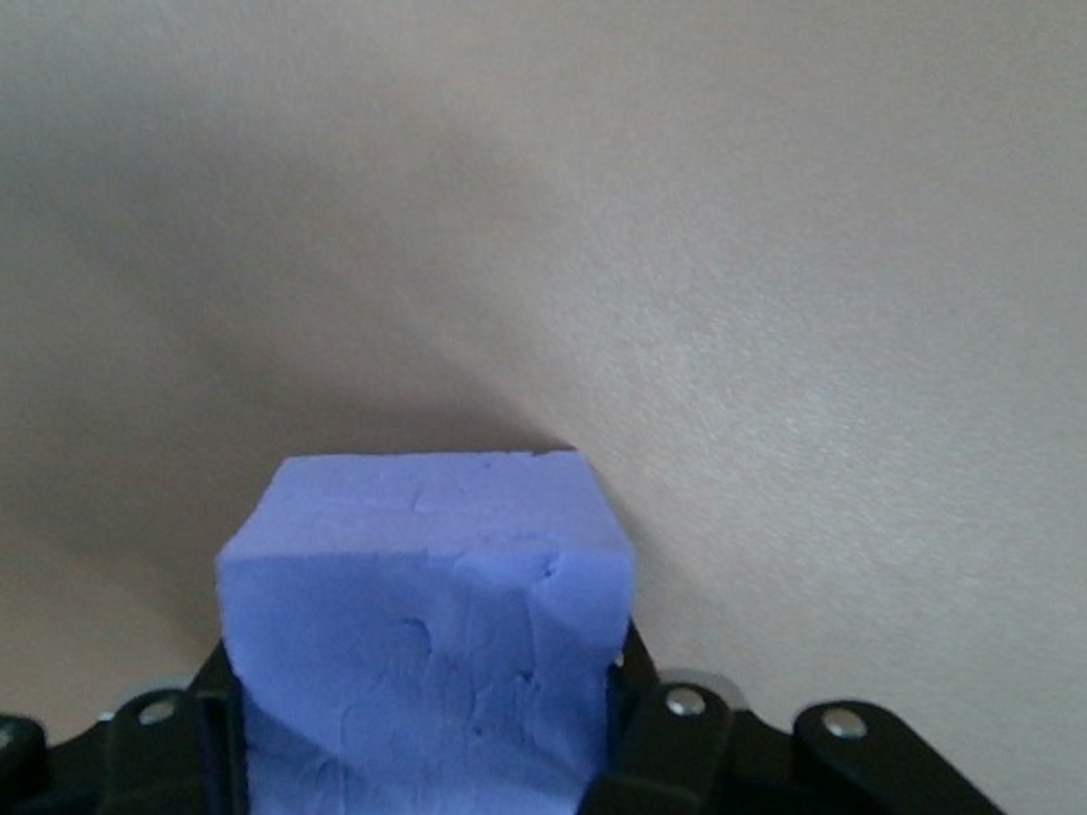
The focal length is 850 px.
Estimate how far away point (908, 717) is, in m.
0.186
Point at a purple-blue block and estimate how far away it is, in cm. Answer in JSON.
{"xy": [429, 607], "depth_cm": 12.1}
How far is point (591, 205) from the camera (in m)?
0.181
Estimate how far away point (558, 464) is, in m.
0.169
